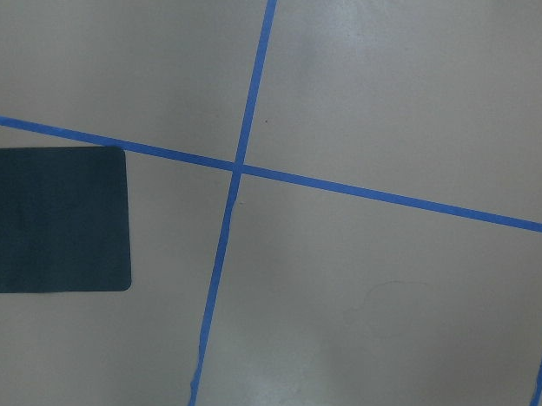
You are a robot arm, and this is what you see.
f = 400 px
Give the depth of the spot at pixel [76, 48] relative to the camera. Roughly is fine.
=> Approximately 44 centimeters.
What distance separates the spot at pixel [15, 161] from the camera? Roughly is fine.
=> Depth: 45 centimeters.
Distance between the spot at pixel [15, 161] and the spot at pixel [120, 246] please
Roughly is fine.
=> About 15 centimeters apart.
